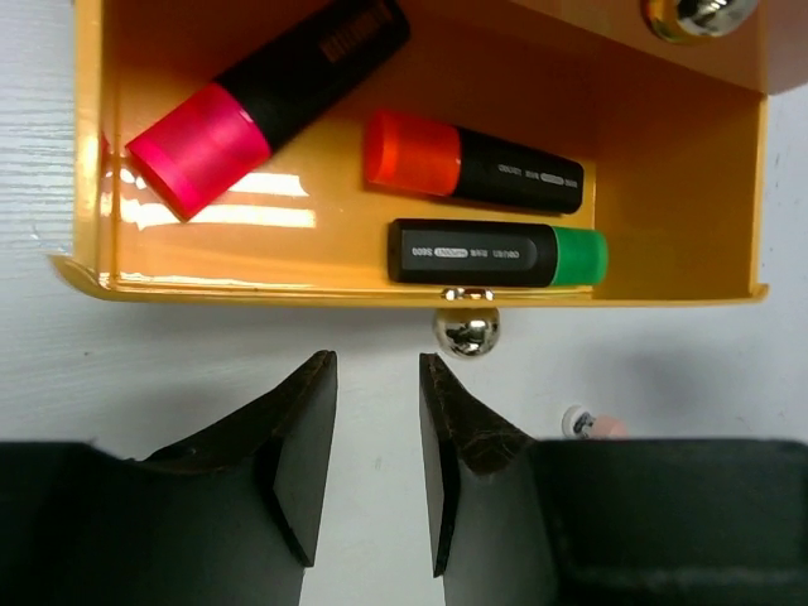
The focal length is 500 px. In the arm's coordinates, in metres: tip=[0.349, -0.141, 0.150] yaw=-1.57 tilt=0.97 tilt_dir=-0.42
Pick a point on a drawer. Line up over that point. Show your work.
Drawer: pixel (190, 259)
Where the gripper would land: (258, 332)
Offset right in the image ≈ -0.047 m
Offset up in the image ≈ 0.033 m
Image right, in the arm's axes = (cos(yaw), sin(yaw)) = (cos(-1.57), sin(-1.57)) = (0.001, -1.000)
Image up, in the arm's axes = (-sin(yaw), cos(yaw)) = (1.000, 0.001)
Move = offset right * image right + offset up * image up = -0.047 * (0.001, -1.000) + 0.033 * (1.000, 0.001) = (0.033, 0.047) m
New position = tip + move = (0.349, -0.141) + (0.033, 0.047) = (0.382, -0.094) m
Distance to move = sqrt(0.033^2 + 0.047^2) = 0.057 m
Lined up to begin with (within 0.02 m)? 0.057 >= 0.02, so no
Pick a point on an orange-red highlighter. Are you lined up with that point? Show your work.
Orange-red highlighter: pixel (475, 166)
Where the gripper would land: (258, 332)
Offset right in the image ≈ 0.053 m
Offset up in the image ≈ 0.070 m
Image right, in the arm's axes = (cos(yaw), sin(yaw)) = (cos(-1.57), sin(-1.57)) = (0.001, -1.000)
Image up, in the arm's axes = (-sin(yaw), cos(yaw)) = (1.000, 0.001)
Move = offset right * image right + offset up * image up = 0.053 * (0.001, -1.000) + 0.070 * (1.000, 0.001) = (0.070, -0.053) m
New position = tip + move = (0.349, -0.141) + (0.070, -0.053) = (0.419, -0.194) m
Distance to move = sqrt(0.070^2 + (-0.053)^2) = 0.088 m
Lined up (within 0.02 m)? 0.088 >= 0.02, so no
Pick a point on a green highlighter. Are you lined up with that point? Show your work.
Green highlighter: pixel (499, 251)
Where the gripper would land: (258, 332)
Offset right in the image ≈ 0.065 m
Offset up in the image ≈ 0.038 m
Image right, in the arm's axes = (cos(yaw), sin(yaw)) = (cos(-1.57), sin(-1.57)) = (0.001, -1.000)
Image up, in the arm's axes = (-sin(yaw), cos(yaw)) = (1.000, 0.001)
Move = offset right * image right + offset up * image up = 0.065 * (0.001, -1.000) + 0.038 * (1.000, 0.001) = (0.038, -0.065) m
New position = tip + move = (0.349, -0.141) + (0.038, -0.065) = (0.387, -0.206) m
Distance to move = sqrt(0.038^2 + (-0.065)^2) = 0.075 m
Lined up (within 0.02 m)? 0.075 >= 0.02, so no
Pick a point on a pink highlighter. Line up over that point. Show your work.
Pink highlighter: pixel (259, 97)
Where the gripper would land: (258, 332)
Offset right in the image ≈ -0.029 m
Offset up in the image ≈ 0.082 m
Image right, in the arm's axes = (cos(yaw), sin(yaw)) = (cos(-1.57), sin(-1.57)) = (0.001, -1.000)
Image up, in the arm's axes = (-sin(yaw), cos(yaw)) = (1.000, 0.001)
Move = offset right * image right + offset up * image up = -0.029 * (0.001, -1.000) + 0.082 * (1.000, 0.001) = (0.082, 0.029) m
New position = tip + move = (0.349, -0.141) + (0.082, 0.029) = (0.431, -0.112) m
Distance to move = sqrt(0.082^2 + 0.029^2) = 0.087 m
Lined up to begin with (within 0.02 m)? 0.087 >= 0.02, so no
